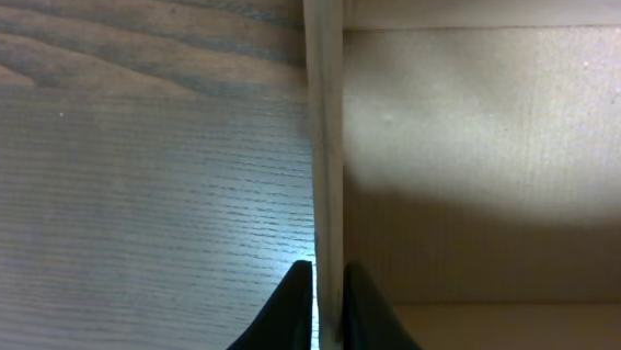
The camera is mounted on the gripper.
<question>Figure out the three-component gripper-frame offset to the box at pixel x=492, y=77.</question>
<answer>71 millimeters right, then 35 millimeters up, then 78 millimeters forward.</answer>
